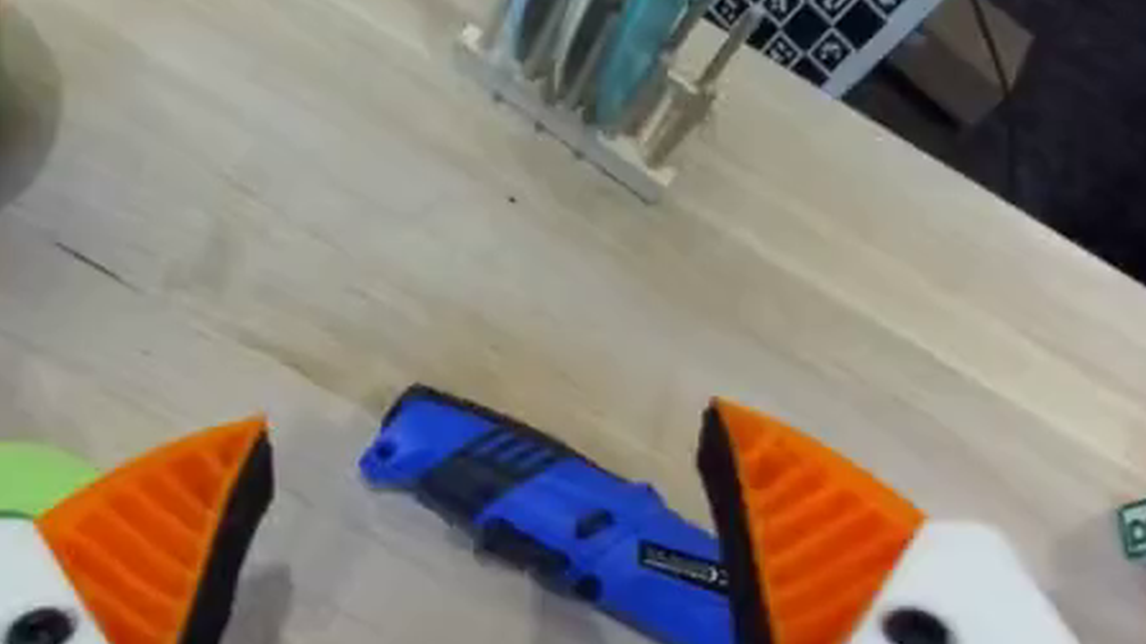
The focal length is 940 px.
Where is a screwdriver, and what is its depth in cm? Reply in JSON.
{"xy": [556, 525], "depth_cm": 35.1}
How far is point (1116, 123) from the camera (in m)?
2.109
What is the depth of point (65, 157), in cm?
38.9
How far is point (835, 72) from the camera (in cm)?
137.9
